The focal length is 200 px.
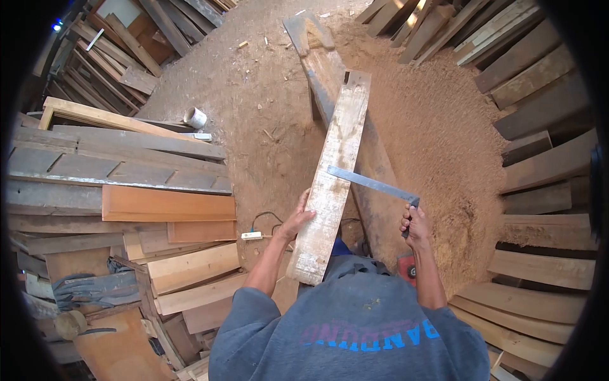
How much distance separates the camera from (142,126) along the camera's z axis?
89.3cm

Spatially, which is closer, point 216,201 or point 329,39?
point 329,39

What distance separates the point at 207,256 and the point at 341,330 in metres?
1.240

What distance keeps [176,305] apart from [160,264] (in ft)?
0.855

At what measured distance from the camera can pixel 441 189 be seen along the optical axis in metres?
0.766

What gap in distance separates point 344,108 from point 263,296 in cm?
63.4

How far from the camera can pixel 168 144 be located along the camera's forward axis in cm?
106.8

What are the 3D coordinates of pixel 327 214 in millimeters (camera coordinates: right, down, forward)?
(65, 61, 561)

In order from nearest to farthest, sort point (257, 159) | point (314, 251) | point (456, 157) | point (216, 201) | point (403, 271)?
1. point (314, 251)
2. point (403, 271)
3. point (456, 157)
4. point (216, 201)
5. point (257, 159)

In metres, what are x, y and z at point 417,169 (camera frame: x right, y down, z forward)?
(0.572, -0.125, 0.866)

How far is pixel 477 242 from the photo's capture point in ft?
2.073

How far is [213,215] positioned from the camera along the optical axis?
4.230 ft

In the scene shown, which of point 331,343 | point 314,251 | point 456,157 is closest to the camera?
point 331,343

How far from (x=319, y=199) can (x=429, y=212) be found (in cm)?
63.4

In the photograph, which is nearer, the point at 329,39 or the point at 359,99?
the point at 359,99

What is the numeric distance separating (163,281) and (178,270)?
0.420 ft

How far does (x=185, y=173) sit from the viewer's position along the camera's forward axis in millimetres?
1135

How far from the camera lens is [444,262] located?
0.789 m

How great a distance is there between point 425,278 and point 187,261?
1.254 meters

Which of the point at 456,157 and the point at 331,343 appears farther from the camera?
the point at 456,157

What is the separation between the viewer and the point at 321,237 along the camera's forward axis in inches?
21.48

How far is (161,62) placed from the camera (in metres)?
2.009

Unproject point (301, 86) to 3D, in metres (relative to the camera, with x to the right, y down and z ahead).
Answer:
(-0.028, -0.937, 1.523)
